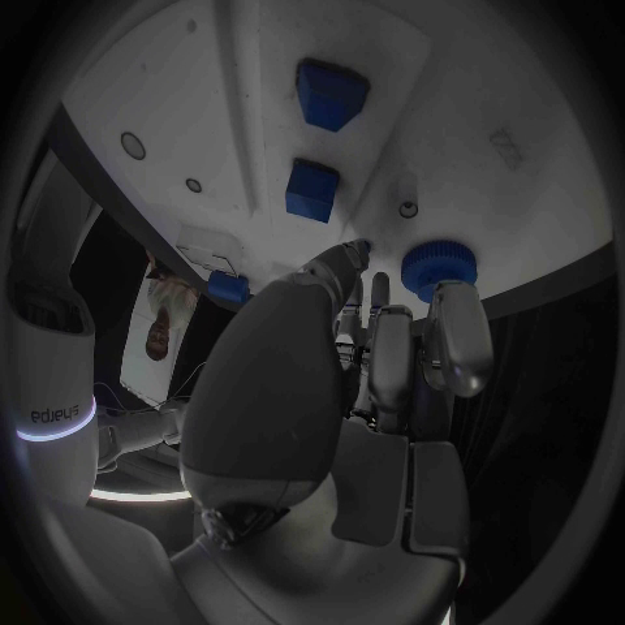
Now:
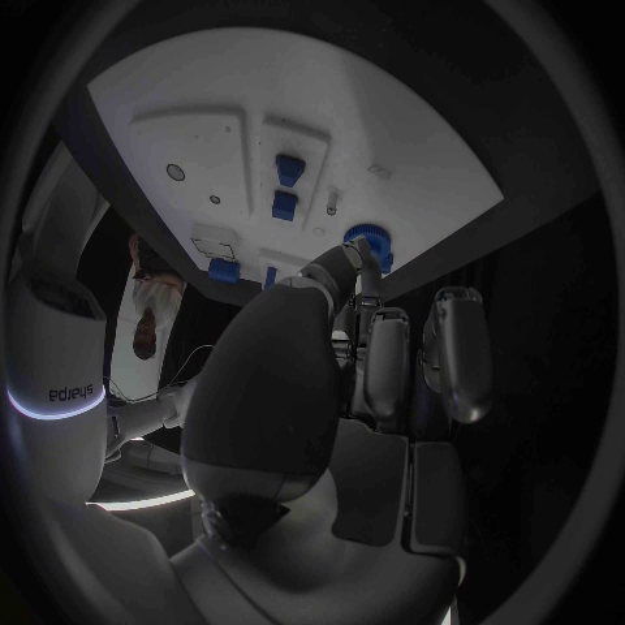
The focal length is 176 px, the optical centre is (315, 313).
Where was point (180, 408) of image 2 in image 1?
[180, 425]
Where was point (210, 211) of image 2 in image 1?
[189, 207]
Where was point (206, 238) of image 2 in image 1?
[194, 247]
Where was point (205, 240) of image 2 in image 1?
[194, 248]
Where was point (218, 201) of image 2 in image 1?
[198, 187]
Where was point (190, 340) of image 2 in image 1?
[204, 344]
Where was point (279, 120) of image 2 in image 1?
out of view
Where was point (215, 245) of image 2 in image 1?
[208, 256]
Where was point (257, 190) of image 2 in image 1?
[260, 164]
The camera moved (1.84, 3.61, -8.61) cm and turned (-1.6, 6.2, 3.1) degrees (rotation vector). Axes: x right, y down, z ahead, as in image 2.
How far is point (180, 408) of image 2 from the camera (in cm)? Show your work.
Match in image 1: (180, 425)
Lens distortion: too large to triangulate
Estimated depth ≈ 44.3 cm
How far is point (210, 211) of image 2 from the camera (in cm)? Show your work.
Match in image 1: (189, 207)
Lens distortion: too large to triangulate
Estimated depth ≈ 18.2 cm
